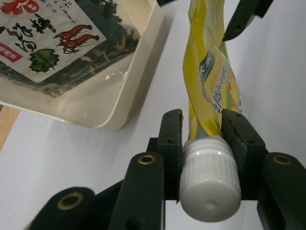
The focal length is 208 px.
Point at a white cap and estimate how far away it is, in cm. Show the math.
Pixel: (208, 176)
Opposite edges: (180, 184), (237, 176)
Size in the image = √((237 - 180)² + (184 - 176)²) = 58 px
True size ≈ 2.1 cm
Depth = focal length × true size / size in the image = 208 × 2.1 / 58 = 7.5 cm
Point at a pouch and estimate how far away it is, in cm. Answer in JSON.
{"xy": [212, 91], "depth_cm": 10.6}
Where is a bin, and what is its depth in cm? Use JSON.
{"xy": [116, 106], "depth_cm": 25.5}
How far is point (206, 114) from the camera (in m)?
0.10
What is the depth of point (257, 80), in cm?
27.4
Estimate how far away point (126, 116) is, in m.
0.29
